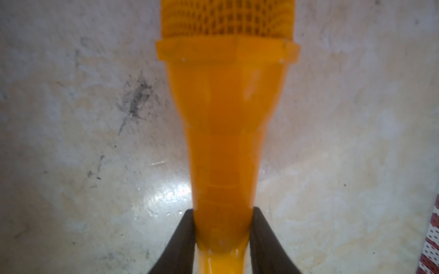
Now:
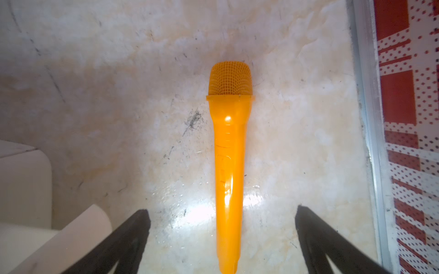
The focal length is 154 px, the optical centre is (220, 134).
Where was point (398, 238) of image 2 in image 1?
[428, 237]
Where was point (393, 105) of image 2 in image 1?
out of view
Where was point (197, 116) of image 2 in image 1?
[145, 90]
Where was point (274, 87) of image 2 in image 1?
[316, 19]
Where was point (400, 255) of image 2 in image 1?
[425, 254]
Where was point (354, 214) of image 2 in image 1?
[403, 232]
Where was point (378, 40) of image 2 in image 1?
out of view
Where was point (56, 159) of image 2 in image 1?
out of view
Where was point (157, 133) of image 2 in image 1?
[60, 131]
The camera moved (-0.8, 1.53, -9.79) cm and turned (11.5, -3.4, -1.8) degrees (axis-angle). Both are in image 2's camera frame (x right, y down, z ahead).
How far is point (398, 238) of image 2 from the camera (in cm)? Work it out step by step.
Same point in image 1: (428, 237)
Lens distortion: small, but non-square pixels can throw off triangulation
Depth ~ 26.0 cm
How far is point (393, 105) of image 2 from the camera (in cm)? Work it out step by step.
Same point in image 1: out of view, so can't triangulate
Depth ~ 21.8 cm
